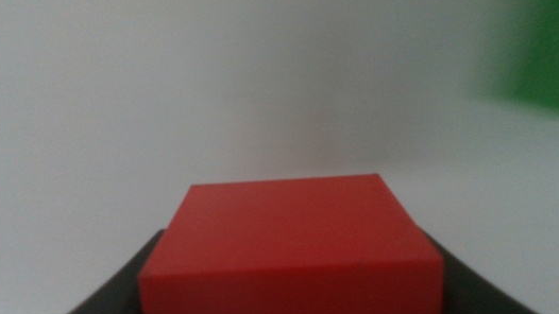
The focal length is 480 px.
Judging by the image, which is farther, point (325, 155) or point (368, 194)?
point (325, 155)

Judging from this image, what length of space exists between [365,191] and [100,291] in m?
0.070

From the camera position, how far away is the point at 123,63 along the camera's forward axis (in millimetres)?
165

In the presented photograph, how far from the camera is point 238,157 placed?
17.2 cm

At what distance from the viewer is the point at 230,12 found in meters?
0.160

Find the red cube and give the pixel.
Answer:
[289, 250]

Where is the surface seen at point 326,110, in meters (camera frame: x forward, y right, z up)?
(0.168, 0.017, 0.016)

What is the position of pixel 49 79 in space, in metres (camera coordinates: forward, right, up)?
(0.165, -0.079, 0.027)

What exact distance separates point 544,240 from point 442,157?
0.053 m

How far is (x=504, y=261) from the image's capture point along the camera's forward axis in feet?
0.607

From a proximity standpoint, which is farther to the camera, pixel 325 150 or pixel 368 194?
pixel 325 150

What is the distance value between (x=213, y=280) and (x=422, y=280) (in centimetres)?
3.9

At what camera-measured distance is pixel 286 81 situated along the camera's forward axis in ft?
0.542

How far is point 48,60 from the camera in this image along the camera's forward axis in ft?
0.537

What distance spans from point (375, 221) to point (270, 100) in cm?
7.2

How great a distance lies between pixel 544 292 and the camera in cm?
18.9

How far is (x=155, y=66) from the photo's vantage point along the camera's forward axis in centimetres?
16.5
